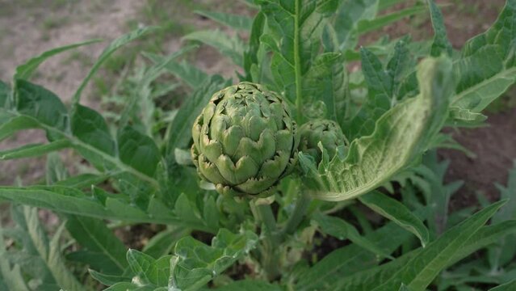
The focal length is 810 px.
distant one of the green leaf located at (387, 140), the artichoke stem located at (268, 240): The artichoke stem.
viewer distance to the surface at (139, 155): 0.81 m.
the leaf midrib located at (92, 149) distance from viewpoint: 0.81 m.
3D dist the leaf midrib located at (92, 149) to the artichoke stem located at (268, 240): 0.20 m.
